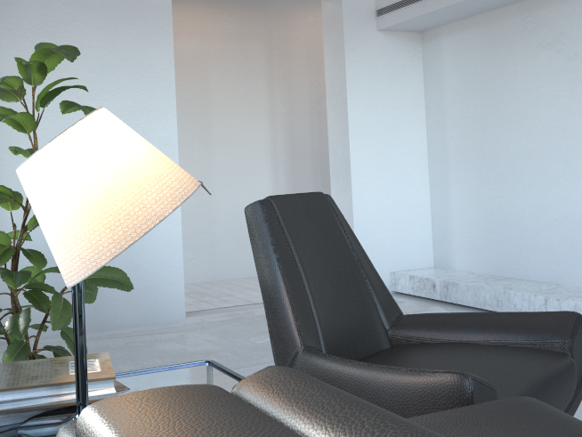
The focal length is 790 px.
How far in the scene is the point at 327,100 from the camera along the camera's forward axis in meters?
5.78

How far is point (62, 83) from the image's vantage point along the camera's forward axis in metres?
4.65

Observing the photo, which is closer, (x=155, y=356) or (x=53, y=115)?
(x=155, y=356)

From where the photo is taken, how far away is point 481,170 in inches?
209

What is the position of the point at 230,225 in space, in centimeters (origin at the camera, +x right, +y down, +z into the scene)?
(-52, 6, 688)

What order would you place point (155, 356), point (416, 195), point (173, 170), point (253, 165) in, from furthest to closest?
point (253, 165), point (416, 195), point (155, 356), point (173, 170)

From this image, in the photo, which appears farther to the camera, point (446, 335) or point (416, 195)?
point (416, 195)

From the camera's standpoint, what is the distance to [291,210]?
231 centimetres

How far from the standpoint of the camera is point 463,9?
502 cm

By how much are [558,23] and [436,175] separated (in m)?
1.52

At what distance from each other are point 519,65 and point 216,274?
10.4ft

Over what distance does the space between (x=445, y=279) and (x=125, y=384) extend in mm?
3592

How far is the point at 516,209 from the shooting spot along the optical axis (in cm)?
506

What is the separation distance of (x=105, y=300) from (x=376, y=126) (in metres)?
2.25

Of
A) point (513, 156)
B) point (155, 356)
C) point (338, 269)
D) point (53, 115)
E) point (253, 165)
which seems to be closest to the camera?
point (338, 269)

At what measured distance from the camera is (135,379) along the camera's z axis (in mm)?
1902

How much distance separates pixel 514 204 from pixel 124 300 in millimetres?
2524

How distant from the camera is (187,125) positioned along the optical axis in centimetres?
668

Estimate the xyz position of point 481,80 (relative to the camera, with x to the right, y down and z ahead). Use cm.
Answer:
(127, -92, 524)

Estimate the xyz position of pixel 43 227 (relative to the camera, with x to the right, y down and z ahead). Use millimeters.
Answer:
(-458, 17, 1449)

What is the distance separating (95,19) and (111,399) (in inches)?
162

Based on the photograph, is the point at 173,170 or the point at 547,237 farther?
the point at 547,237

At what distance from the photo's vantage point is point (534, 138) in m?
4.86
